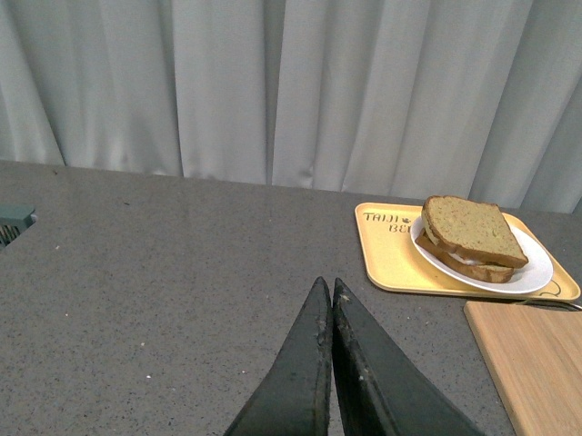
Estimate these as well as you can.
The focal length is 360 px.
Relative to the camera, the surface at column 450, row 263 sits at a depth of 20.4 in.
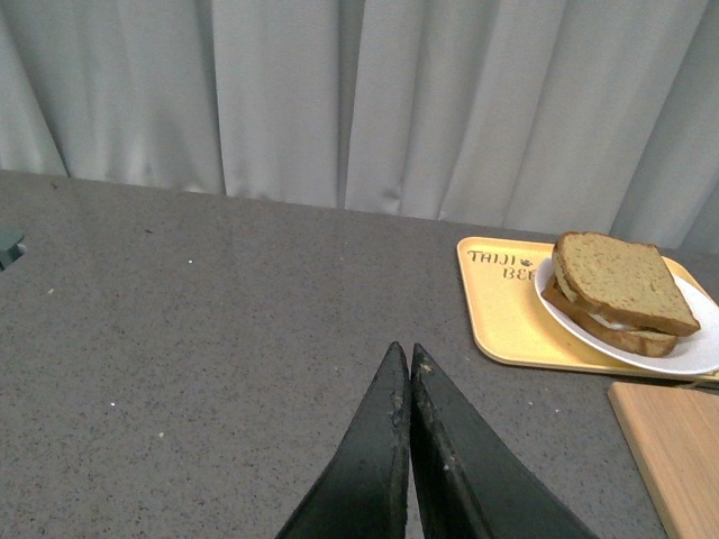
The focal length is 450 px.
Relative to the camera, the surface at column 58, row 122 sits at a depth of 26.4 in.
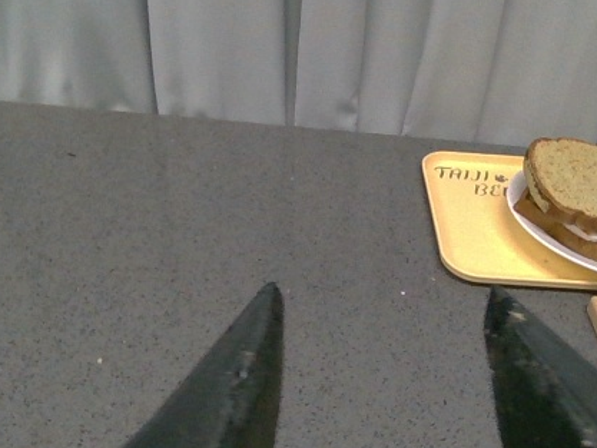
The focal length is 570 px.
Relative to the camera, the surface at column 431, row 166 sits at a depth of 27.1 in.
